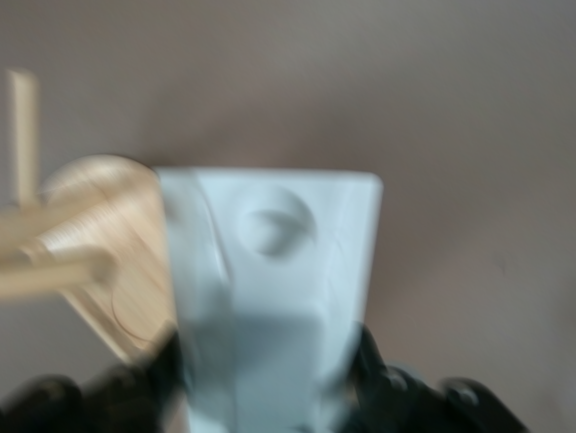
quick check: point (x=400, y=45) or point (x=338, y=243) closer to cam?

point (x=338, y=243)

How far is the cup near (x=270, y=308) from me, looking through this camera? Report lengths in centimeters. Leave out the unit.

13.6

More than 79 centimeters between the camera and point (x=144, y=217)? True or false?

False

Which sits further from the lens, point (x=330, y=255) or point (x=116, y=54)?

point (x=116, y=54)

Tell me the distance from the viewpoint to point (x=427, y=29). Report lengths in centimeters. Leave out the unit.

38.5

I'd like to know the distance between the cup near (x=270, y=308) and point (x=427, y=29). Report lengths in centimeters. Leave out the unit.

38.5

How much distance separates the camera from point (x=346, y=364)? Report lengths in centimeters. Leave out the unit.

15.1

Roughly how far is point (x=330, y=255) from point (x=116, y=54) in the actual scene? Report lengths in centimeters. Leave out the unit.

30.3

